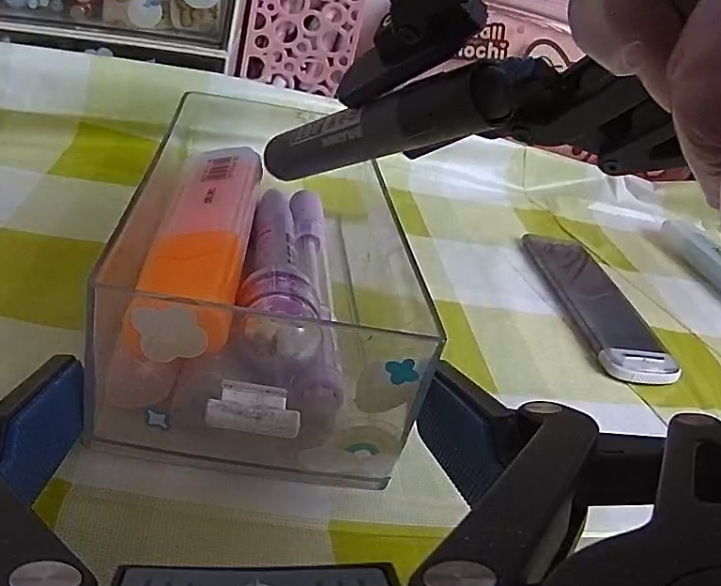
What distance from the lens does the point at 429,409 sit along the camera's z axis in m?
0.140

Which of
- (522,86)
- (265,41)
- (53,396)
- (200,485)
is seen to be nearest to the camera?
(53,396)

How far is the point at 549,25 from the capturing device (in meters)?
0.393

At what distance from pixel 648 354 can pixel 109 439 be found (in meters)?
0.187

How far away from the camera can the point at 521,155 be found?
376 millimetres

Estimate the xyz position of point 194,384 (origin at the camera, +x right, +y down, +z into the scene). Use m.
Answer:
(-0.033, 0.019, 0.137)

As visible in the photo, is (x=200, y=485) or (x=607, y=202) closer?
(x=200, y=485)

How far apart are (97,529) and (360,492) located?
0.061 metres

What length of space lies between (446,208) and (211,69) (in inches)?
5.26

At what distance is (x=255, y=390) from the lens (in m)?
0.139

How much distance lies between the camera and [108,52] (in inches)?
12.22

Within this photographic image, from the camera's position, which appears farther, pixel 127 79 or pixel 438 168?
pixel 438 168

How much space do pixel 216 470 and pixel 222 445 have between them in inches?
0.43

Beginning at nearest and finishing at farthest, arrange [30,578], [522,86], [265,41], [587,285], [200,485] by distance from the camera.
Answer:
[30,578] → [200,485] → [522,86] → [587,285] → [265,41]

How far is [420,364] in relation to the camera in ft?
0.453

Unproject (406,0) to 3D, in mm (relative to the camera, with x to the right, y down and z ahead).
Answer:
(13, -70, 159)

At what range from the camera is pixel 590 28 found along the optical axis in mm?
112

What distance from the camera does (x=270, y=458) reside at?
0.491ft

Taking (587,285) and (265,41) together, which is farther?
(265,41)

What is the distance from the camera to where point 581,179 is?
39.4 cm

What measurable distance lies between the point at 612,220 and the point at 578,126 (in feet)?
0.716

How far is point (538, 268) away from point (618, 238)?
3.43 inches

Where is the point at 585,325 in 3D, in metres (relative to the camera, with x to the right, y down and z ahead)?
(0.086, 0.014, 0.259)
